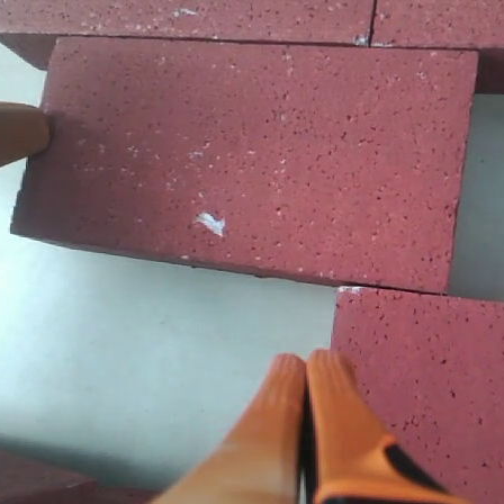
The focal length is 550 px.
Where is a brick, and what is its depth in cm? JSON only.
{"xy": [296, 145], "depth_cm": 27.9}
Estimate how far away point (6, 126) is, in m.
0.280
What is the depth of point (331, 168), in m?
0.273
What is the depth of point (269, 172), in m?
0.280
